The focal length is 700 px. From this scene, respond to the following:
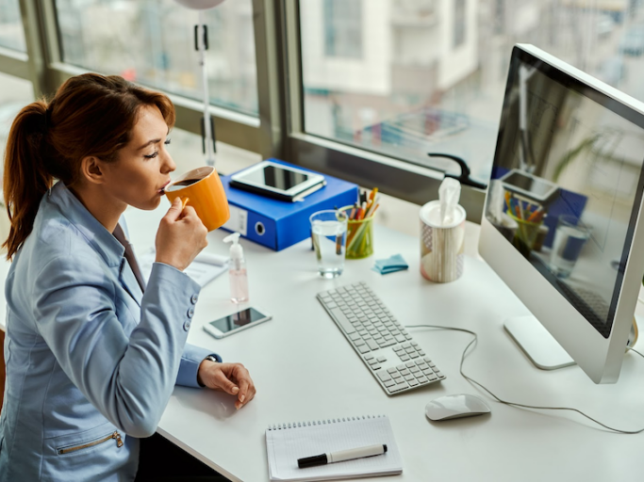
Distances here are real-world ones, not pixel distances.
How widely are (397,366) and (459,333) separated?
19 centimetres

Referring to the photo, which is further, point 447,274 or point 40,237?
point 447,274

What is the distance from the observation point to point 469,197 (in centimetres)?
184

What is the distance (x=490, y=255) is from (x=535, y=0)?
62cm

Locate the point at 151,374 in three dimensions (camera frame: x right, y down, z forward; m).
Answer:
(-0.26, 0.20, 1.07)

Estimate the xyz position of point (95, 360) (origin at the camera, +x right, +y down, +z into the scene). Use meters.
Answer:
(-0.34, 0.18, 1.05)

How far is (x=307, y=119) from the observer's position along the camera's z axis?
7.34 ft

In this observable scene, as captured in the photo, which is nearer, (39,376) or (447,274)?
(39,376)

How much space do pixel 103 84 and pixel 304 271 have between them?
697 mm

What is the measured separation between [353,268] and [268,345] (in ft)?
1.21

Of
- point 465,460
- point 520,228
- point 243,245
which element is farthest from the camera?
point 243,245

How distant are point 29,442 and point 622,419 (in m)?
1.01

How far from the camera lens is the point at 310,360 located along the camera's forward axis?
1.33 m

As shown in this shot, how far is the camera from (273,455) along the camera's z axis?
1.09 metres

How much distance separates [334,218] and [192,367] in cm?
62

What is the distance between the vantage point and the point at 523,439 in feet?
3.70

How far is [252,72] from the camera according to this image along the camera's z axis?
233 centimetres

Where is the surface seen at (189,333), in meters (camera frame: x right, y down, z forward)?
(-0.27, 0.19, 1.42)

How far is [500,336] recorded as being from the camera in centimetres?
140

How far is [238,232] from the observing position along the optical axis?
1701 mm

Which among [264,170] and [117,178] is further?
[264,170]

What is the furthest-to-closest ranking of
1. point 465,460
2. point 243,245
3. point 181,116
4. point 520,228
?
point 181,116 → point 243,245 → point 520,228 → point 465,460

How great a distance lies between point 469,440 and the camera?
1.12 meters
